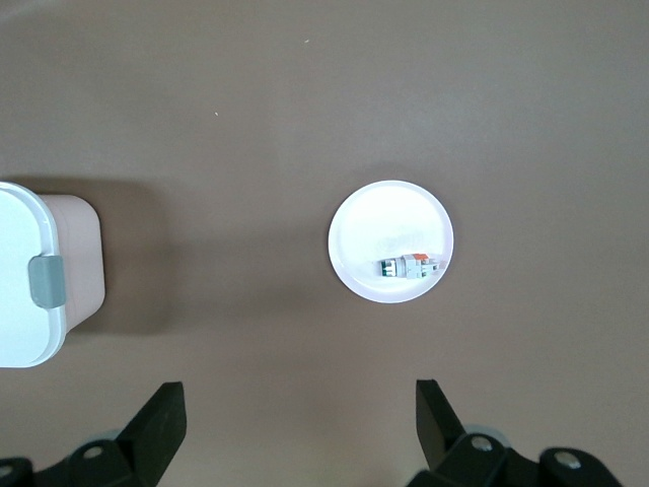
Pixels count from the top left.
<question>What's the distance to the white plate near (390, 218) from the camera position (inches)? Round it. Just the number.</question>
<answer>23</answer>
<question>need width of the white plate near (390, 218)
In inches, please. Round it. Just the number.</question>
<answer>7</answer>
